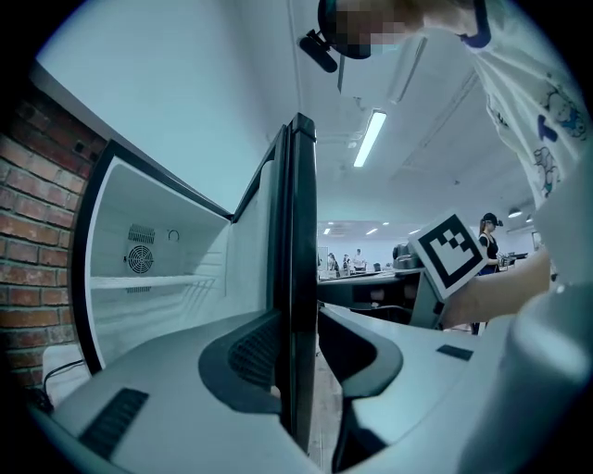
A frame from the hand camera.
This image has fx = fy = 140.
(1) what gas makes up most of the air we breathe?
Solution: nitrogen
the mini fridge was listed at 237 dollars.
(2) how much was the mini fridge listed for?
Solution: it was listed for 237 dollars.
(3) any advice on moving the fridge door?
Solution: grip the edge and swing it gently
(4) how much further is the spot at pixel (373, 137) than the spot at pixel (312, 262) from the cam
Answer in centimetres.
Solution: 155.5
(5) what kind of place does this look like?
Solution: a big indoor room, like a workshop or office
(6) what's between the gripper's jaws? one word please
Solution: door
